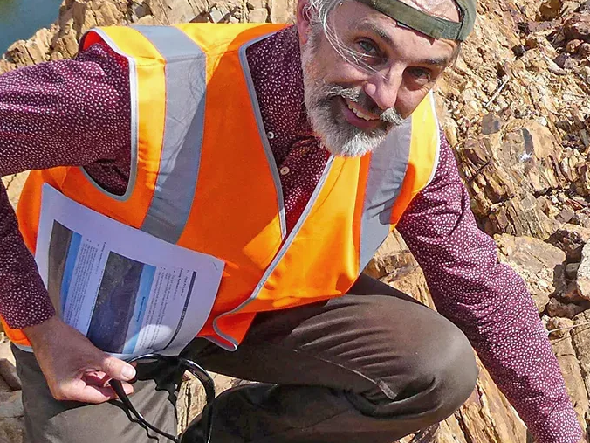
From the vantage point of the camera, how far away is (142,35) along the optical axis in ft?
8.05

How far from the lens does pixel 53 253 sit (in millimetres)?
2665

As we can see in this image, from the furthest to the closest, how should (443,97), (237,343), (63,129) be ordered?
(443,97) > (237,343) > (63,129)

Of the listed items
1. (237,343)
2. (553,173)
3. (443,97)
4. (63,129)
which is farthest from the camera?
(443,97)

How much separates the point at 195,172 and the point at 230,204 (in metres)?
0.12

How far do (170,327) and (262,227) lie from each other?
401 mm

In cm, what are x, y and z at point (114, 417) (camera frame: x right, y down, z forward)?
(-49, 55, 266)

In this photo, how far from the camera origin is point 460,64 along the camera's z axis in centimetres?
546

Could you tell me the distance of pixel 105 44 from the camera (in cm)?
242

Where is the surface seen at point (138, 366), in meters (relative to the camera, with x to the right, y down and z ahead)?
(-0.45, 0.43, 2.80)

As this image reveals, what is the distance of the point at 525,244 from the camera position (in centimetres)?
387

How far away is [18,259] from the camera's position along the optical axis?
2.56 meters

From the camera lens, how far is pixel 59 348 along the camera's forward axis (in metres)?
2.60

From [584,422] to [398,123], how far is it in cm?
131

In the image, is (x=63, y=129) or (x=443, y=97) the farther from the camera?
(x=443, y=97)

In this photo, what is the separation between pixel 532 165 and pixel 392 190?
1996 mm

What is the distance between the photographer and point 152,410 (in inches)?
109

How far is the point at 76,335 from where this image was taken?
8.55 feet

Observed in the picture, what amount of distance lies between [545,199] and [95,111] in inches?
96.6

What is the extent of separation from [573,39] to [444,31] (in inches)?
146

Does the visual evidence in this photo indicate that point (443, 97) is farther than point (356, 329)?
Yes

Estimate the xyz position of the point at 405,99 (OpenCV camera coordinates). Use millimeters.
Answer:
(276, -300, 2292)
